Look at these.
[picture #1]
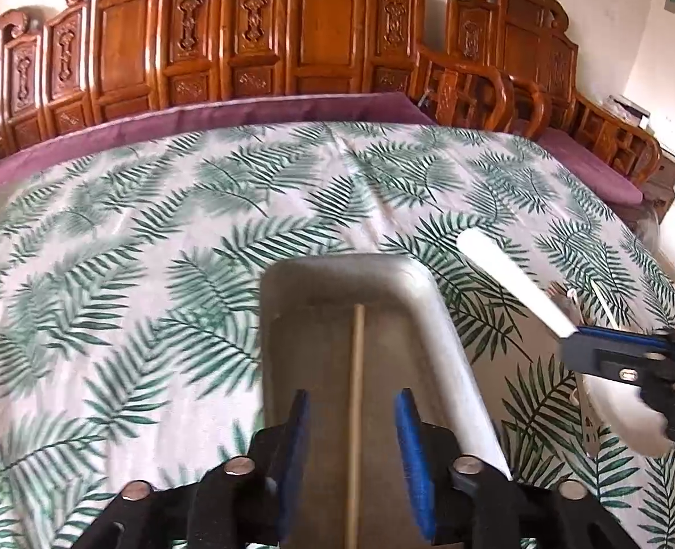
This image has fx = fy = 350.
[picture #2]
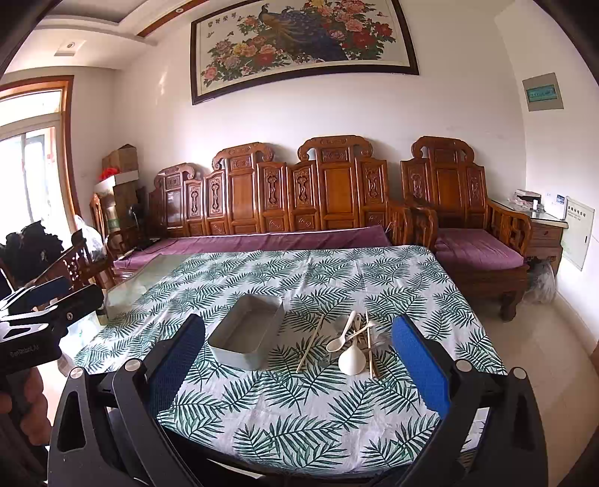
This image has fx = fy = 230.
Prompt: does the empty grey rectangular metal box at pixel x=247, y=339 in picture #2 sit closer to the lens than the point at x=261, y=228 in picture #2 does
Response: yes

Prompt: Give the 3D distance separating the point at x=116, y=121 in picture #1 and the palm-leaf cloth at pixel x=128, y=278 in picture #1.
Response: about 39.4 inches

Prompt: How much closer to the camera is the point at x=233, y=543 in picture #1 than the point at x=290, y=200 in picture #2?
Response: 60.9 inches

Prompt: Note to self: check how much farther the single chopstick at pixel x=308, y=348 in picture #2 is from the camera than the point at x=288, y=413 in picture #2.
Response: about 5.7 inches

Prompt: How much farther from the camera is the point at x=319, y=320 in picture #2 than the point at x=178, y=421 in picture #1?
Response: 13.8 inches

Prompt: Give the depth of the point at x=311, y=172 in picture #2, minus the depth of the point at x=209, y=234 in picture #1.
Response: 46.9 inches

